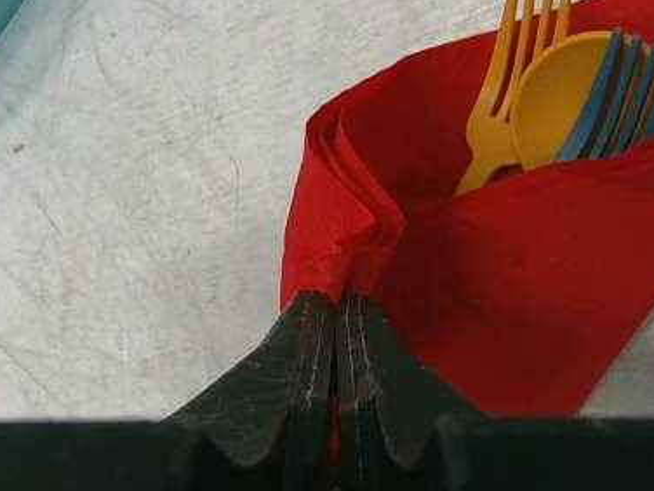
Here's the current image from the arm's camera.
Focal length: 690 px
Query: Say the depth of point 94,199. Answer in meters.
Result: 0.312
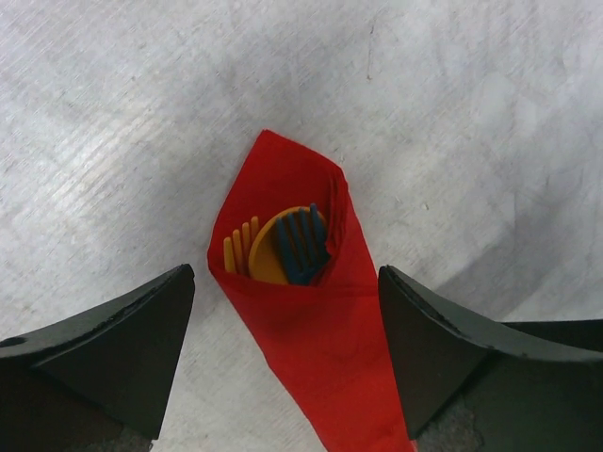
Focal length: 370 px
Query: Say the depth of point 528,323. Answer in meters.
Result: 0.153
